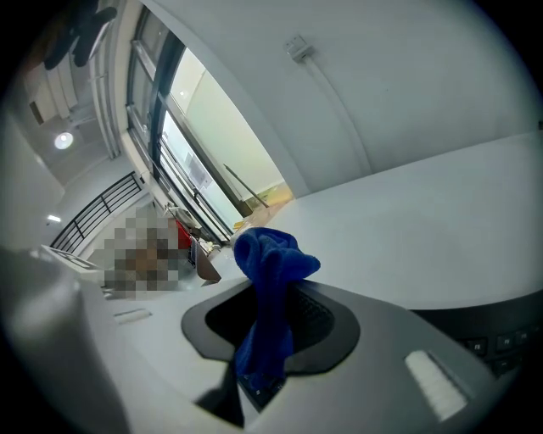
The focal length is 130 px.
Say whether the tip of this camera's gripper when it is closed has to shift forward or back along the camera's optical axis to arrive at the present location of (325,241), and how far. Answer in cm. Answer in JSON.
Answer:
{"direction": "forward", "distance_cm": 12.6}

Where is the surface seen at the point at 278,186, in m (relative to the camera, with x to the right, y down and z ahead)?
(0.039, -0.259, 1.190)

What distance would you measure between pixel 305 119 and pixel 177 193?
2.93m

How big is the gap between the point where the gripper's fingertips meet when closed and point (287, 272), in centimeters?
2.3

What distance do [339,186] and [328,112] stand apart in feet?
0.90

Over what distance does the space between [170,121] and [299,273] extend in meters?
2.23

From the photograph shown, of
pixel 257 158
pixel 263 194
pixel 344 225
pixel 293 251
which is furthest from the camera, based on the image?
pixel 263 194

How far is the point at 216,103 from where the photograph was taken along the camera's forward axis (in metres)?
0.83

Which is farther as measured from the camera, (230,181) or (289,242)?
(230,181)

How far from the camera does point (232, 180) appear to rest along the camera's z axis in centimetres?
135.8

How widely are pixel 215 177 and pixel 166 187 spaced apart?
2730 millimetres

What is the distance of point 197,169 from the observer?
150.4 cm

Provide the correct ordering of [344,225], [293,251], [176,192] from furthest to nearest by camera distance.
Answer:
[176,192] → [344,225] → [293,251]

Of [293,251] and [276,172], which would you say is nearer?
[293,251]

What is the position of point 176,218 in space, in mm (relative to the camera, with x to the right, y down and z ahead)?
(-2065, 84, 2327)

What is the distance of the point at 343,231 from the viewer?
22.3 centimetres

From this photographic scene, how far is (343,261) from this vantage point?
171 millimetres

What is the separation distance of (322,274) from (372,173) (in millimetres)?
465

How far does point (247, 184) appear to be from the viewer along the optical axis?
51.03 inches

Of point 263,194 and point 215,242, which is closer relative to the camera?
point 263,194

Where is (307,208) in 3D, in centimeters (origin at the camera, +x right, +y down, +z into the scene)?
(10.6, -1.7, 40.4)

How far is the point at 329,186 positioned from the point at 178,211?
3.01 meters

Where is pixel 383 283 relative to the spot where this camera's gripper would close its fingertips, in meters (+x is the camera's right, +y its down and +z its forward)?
(0.130, 0.026, 0.002)

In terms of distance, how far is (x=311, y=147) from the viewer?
0.48 metres

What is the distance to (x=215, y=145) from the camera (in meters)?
1.15

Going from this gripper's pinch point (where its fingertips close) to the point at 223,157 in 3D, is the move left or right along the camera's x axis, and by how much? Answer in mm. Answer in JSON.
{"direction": "left", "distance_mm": 519}

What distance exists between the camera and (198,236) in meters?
2.56
